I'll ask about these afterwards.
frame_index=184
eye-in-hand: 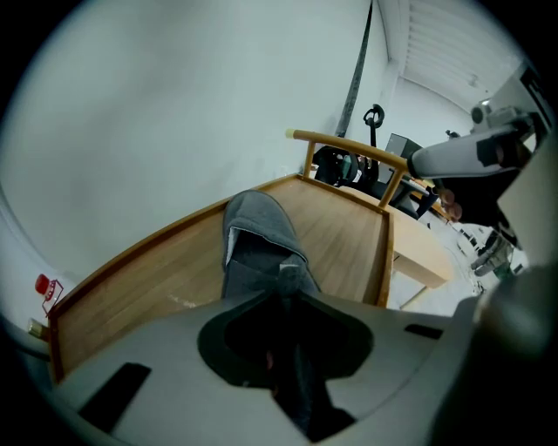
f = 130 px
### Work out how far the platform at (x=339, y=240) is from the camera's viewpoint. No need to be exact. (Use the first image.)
212 millimeters

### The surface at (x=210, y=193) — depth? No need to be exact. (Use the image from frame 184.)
369 millimeters

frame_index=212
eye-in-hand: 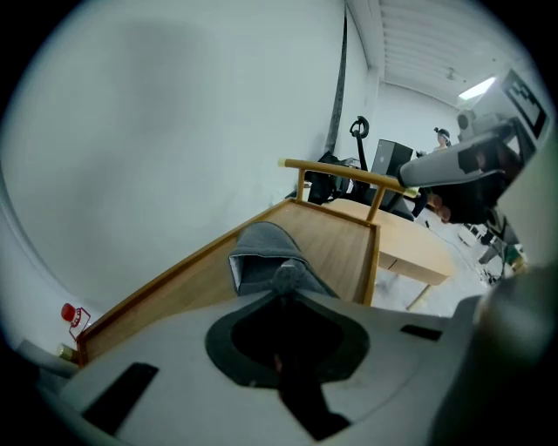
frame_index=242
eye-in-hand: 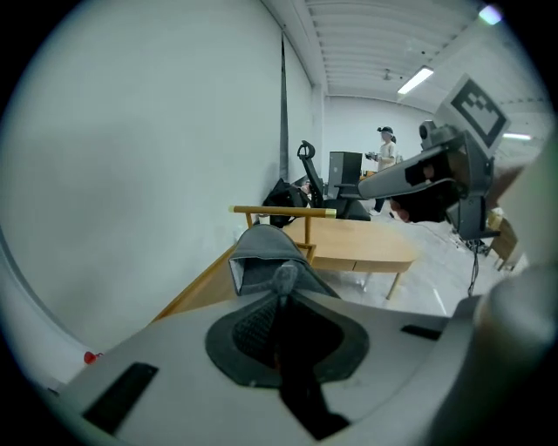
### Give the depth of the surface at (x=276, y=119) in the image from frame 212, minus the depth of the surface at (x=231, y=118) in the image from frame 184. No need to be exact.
187 millimeters

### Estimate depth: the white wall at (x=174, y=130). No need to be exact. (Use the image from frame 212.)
212 millimeters

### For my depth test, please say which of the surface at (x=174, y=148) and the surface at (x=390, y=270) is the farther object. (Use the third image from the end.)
The surface at (x=174, y=148)

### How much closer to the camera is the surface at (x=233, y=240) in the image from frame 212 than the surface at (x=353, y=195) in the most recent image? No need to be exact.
705 millimeters

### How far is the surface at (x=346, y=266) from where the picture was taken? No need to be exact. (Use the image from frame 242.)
746 millimeters

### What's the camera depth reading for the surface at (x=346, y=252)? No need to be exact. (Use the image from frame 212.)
260 millimeters

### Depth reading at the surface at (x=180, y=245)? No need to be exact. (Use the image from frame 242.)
424 millimeters

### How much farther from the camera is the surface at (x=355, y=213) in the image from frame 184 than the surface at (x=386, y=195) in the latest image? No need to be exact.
149 millimeters

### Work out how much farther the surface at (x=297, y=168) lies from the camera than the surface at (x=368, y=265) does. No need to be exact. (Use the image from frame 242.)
1042 millimeters

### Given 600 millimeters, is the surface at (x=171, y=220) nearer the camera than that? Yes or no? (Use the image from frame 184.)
Yes

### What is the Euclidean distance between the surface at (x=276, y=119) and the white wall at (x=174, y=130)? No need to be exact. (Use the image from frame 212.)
431 millimeters

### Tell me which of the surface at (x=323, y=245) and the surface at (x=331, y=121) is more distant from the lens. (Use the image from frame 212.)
The surface at (x=331, y=121)

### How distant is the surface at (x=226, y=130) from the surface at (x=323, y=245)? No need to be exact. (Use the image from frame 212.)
423 millimeters

